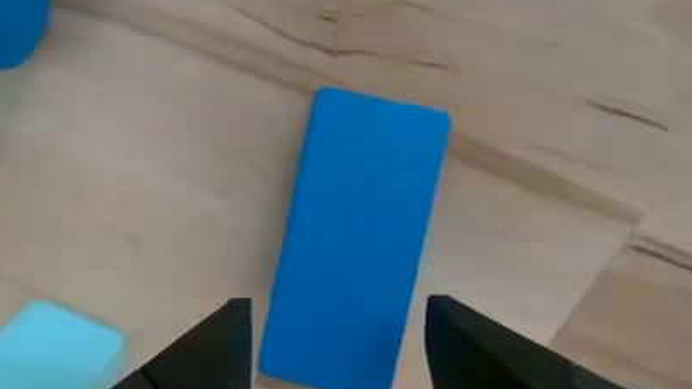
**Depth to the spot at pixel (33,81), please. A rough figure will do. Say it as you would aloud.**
one hundred twenty-eight millimetres

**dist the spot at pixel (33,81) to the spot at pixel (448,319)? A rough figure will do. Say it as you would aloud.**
one hundred nine millimetres

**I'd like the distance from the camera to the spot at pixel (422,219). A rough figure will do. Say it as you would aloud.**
one hundred nineteen millimetres

